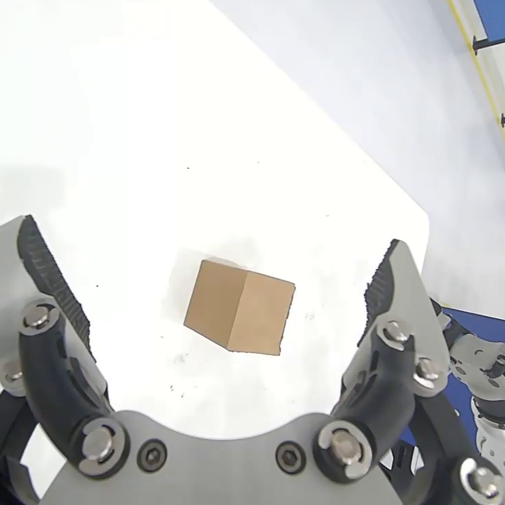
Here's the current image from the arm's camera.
how wide would u say the brown carton is
a: 19.5 inches
b: 11.7 inches
c: 4.2 inches
d: 7.0 inches
-> c
What's the camera depth reading for the brown carton?
a: 12.4 inches
b: 21.1 inches
-> a
